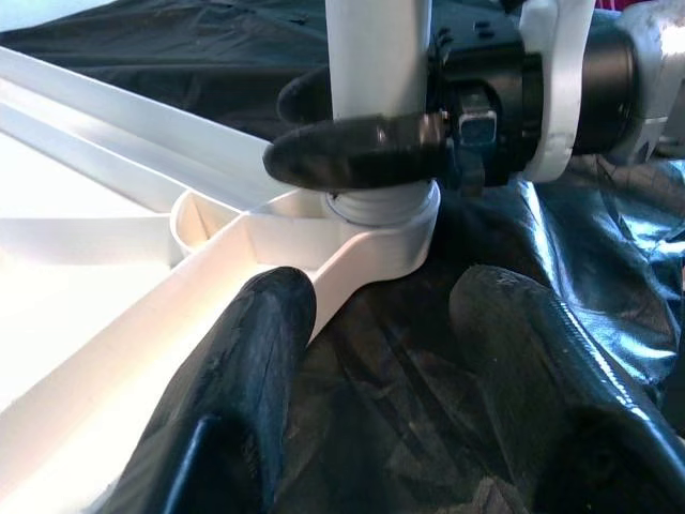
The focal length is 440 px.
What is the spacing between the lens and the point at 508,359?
0.075 m

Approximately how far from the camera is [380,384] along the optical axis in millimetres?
157

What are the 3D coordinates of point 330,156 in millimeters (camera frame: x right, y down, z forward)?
(-6, -33, 145)

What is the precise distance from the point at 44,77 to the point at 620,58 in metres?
0.337

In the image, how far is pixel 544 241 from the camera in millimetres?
200

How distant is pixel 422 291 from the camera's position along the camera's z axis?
18.8 centimetres

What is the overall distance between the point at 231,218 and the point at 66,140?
0.410 feet

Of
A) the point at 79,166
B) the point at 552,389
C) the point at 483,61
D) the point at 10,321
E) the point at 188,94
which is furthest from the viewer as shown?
the point at 188,94

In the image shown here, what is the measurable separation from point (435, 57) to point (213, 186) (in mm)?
138

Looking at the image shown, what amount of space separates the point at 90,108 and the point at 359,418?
0.263m

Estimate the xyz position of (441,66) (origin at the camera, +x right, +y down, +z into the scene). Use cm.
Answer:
(3.1, -6.2, 14.0)

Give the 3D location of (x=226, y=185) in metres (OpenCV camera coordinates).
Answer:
(-0.065, -0.038, 0.234)

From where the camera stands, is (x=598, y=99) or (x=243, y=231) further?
(x=243, y=231)

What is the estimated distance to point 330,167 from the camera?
0.146 meters

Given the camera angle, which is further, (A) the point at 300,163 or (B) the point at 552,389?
(A) the point at 300,163

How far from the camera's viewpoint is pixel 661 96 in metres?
0.139

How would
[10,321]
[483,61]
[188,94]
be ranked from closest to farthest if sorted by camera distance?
[483,61] < [10,321] < [188,94]

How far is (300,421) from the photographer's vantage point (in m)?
0.149

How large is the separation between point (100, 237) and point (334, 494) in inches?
5.55

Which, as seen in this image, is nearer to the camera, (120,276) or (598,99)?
(598,99)

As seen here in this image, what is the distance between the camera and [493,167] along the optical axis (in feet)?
0.489

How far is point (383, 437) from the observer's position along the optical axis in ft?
0.471

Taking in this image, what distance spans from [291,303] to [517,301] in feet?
0.136
